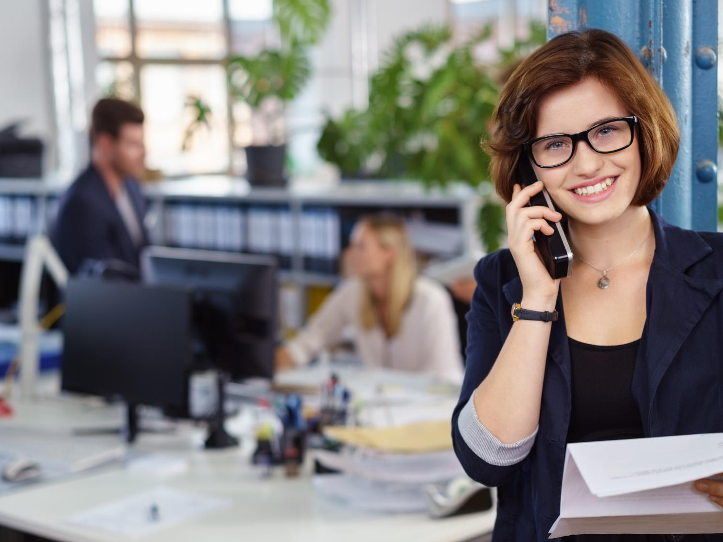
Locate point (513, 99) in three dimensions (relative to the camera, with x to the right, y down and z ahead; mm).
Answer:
(184, -208, 1216)

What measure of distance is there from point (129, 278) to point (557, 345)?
2.41 m

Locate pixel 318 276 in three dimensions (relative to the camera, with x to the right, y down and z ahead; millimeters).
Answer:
(-199, 27, 4621)

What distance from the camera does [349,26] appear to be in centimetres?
760

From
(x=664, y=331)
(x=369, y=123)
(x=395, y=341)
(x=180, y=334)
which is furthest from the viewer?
(x=369, y=123)

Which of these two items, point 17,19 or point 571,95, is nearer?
point 571,95

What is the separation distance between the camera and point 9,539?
315 cm

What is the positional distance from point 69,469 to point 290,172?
3449 mm

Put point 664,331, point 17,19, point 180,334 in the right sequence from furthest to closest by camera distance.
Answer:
point 17,19
point 180,334
point 664,331

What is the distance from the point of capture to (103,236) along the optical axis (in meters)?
4.01

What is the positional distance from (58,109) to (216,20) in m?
1.45

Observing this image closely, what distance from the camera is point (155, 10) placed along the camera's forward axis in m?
7.21

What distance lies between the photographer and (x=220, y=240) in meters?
4.96

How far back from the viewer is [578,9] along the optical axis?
1.41 metres

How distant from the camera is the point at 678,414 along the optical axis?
115 cm

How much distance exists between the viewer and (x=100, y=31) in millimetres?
6891

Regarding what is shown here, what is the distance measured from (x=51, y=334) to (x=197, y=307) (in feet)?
4.40

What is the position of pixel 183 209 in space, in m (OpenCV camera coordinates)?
(-0.90, -0.31, 5.11)

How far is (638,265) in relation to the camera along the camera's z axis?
1.26 metres

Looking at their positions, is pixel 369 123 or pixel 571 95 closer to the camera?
pixel 571 95

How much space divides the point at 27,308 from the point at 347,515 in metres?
1.60

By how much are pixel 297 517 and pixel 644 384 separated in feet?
3.69

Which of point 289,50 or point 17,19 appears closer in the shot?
point 289,50
